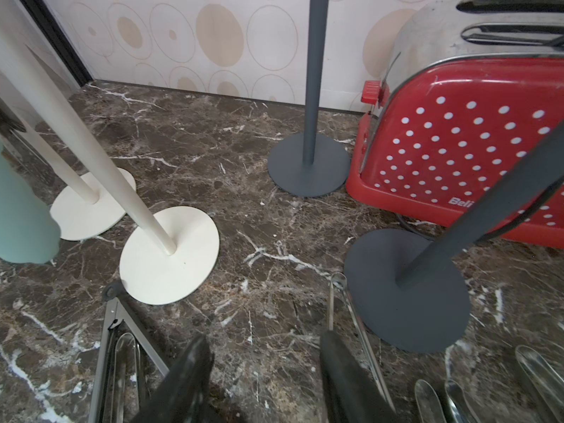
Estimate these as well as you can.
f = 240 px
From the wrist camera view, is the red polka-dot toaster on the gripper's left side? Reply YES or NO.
NO
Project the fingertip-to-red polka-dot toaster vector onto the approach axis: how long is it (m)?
0.160 m
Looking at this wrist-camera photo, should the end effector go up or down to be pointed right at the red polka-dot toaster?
Up
